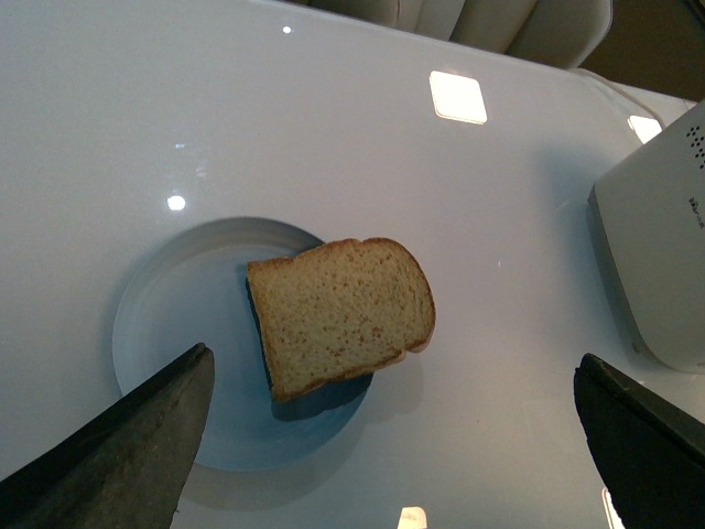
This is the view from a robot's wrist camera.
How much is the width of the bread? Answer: 14.0 cm
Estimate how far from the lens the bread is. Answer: 34.6 cm
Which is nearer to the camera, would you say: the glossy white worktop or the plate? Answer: The plate
